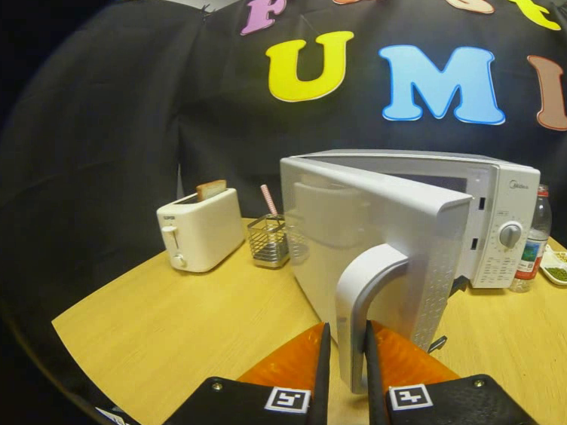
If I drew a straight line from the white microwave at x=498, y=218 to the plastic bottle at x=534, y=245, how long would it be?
~10.6 cm

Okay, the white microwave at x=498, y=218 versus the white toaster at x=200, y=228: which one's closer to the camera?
the white microwave

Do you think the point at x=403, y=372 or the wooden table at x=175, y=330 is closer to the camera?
the point at x=403, y=372

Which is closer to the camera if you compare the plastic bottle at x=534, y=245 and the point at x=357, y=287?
the point at x=357, y=287

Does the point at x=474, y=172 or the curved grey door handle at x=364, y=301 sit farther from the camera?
the point at x=474, y=172

